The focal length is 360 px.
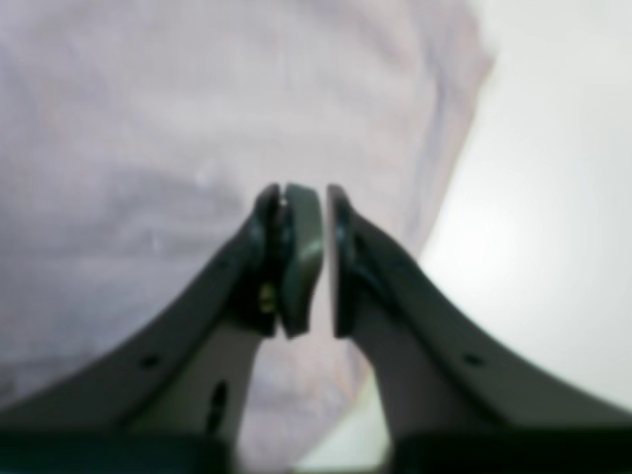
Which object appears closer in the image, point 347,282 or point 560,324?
point 347,282

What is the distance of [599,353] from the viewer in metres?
0.18

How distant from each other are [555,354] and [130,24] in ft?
0.81

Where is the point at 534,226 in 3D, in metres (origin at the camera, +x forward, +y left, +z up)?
(0.171, -0.104, 0.005)

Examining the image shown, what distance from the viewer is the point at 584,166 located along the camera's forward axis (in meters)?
0.17

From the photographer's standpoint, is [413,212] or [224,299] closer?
[224,299]

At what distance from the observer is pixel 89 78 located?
15.1cm

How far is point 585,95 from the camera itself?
6.71 inches

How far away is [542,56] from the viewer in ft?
0.55

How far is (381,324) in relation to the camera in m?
0.08

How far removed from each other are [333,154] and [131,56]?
0.10 m

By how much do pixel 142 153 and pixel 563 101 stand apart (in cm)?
19.4

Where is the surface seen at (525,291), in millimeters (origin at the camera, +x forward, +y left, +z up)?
(173, -100, -26)

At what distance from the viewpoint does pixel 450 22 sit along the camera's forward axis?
6.46 inches

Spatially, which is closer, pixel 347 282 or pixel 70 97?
pixel 347 282

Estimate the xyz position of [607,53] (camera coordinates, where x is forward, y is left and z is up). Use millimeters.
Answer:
(171, -139, 87)

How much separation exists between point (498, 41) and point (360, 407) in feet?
0.60

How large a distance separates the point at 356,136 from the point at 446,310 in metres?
0.11

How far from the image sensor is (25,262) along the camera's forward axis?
0.503ft

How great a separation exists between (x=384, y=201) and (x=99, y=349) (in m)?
0.14

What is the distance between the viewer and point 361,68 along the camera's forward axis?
6.33 inches
